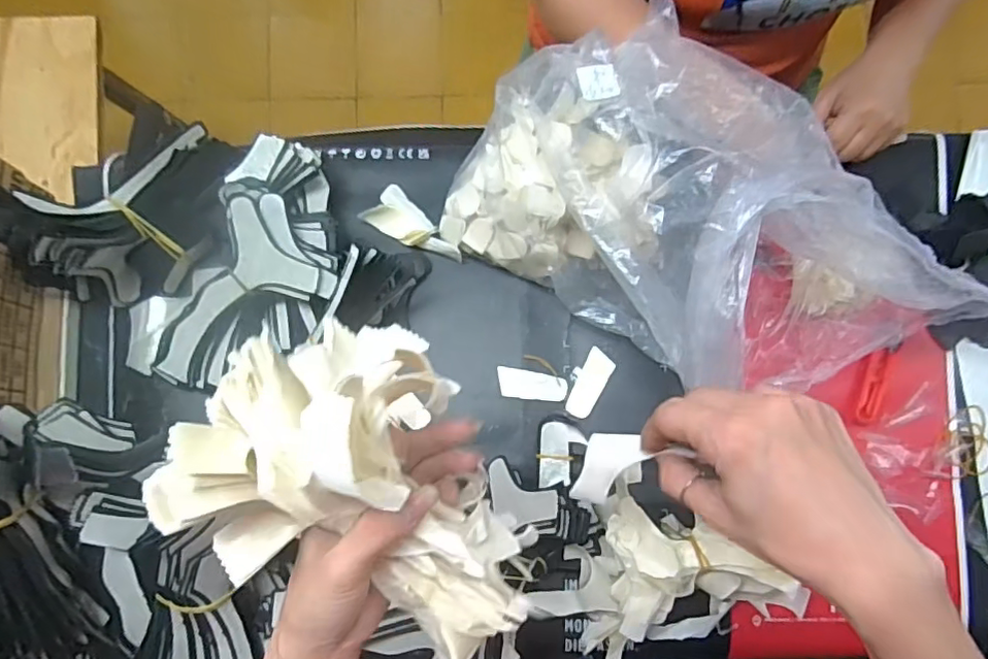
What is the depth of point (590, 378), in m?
0.59
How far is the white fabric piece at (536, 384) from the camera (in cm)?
58.9
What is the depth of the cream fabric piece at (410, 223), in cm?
58.8
